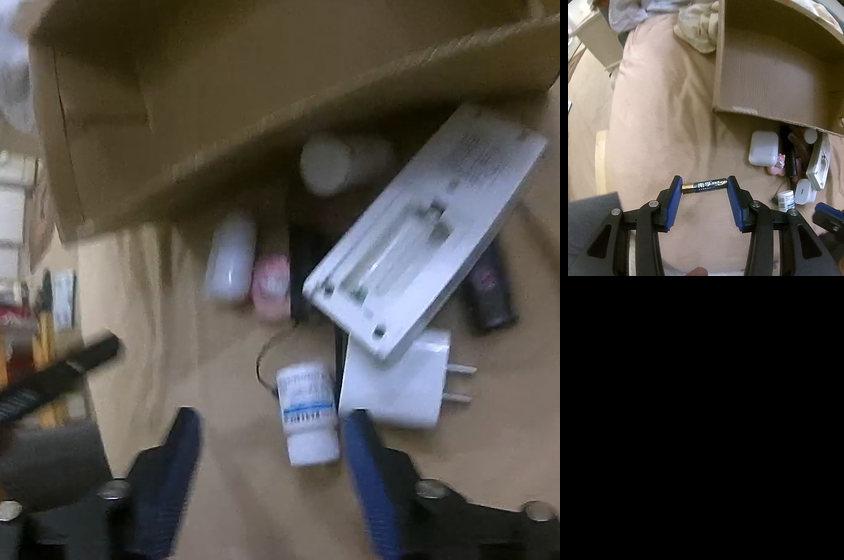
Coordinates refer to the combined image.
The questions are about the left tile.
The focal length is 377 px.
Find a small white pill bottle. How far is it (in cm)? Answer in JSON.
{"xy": [307, 413], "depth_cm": 17.5}
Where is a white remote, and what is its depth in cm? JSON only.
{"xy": [423, 242], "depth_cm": 13.8}
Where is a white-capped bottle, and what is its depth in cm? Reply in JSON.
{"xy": [337, 163], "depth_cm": 15.4}
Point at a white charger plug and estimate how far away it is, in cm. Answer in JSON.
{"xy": [398, 382], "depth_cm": 14.8}
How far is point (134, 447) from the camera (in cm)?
30.9
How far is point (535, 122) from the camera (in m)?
0.126
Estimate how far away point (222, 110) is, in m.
0.234
